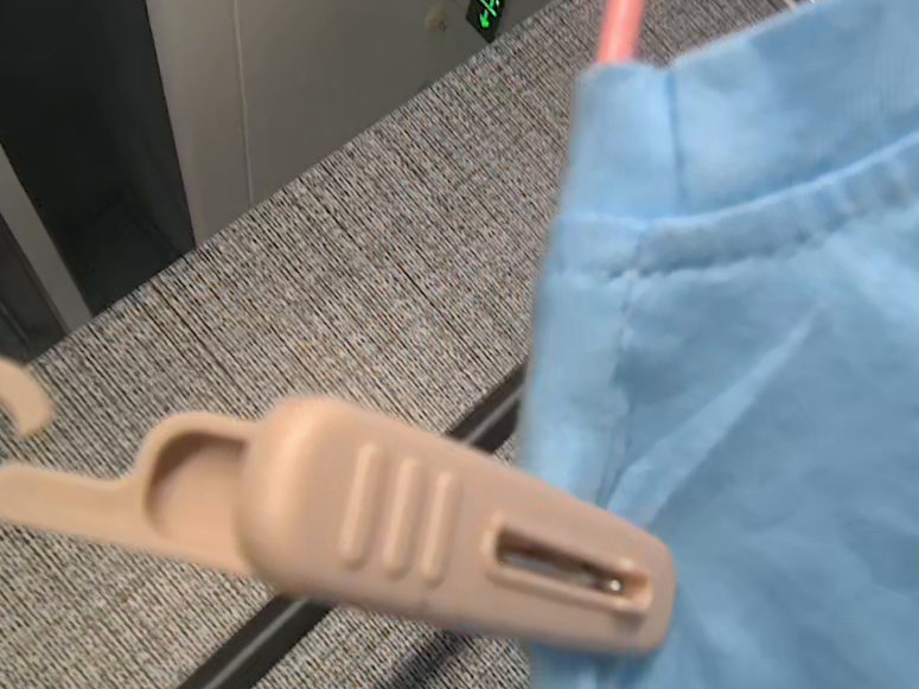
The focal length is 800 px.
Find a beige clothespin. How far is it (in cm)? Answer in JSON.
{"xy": [332, 502], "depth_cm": 7.2}
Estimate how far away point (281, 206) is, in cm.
60.0
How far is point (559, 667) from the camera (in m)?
0.100
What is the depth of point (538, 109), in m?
0.686
